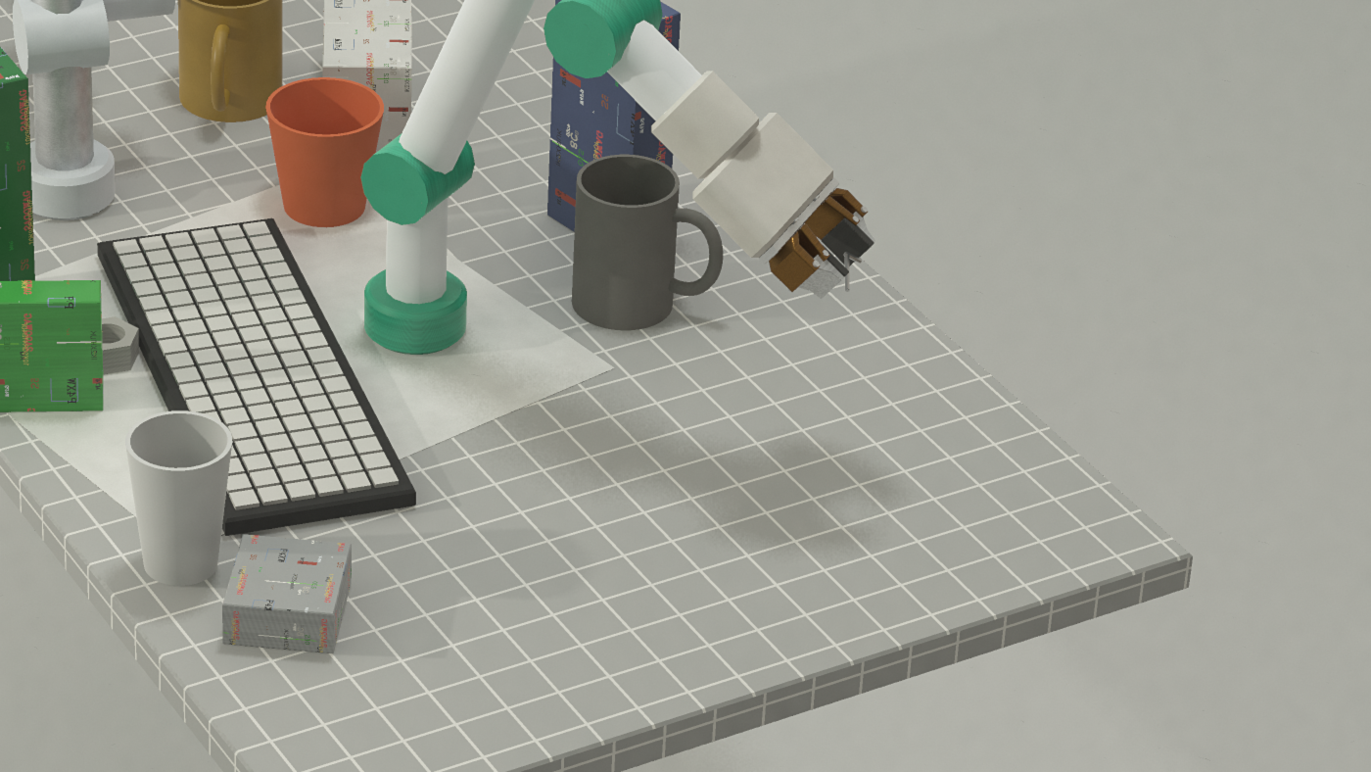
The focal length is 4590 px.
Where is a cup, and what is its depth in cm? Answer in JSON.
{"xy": [323, 147], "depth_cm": 327.8}
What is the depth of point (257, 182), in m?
3.376
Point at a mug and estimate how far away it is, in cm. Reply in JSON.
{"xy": [229, 57], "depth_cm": 341.6}
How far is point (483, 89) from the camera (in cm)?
307.3
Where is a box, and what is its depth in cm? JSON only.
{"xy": [287, 594], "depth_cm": 290.0}
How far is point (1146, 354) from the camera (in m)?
4.525
